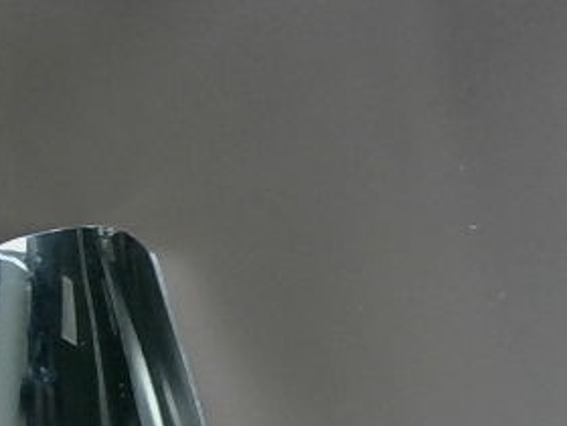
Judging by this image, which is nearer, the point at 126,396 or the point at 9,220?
the point at 126,396

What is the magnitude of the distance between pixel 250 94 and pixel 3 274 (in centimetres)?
10.3

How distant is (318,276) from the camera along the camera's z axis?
1.035ft

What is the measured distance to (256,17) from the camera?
32.1 centimetres

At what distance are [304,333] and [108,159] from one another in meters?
0.090

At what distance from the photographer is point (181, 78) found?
322mm

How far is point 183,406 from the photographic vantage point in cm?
30.9

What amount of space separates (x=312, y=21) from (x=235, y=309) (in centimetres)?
10.1

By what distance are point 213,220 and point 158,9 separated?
7.5cm

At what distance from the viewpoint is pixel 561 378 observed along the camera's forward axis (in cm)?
30.7

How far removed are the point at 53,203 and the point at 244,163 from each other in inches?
2.68

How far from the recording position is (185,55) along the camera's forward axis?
1.058 ft

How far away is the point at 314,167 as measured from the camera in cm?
31.7

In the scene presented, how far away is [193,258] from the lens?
12.57 inches

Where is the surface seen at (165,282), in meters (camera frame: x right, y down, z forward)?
(-0.041, 0.024, 0.319)

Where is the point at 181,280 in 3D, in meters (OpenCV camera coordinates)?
(-0.035, 0.023, 0.319)

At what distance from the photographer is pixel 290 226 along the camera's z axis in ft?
1.040

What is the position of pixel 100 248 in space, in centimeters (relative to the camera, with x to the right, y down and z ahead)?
(-6.1, 1.2, 30.9)

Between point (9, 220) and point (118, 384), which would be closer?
point (118, 384)

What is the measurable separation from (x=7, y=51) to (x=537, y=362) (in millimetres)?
210
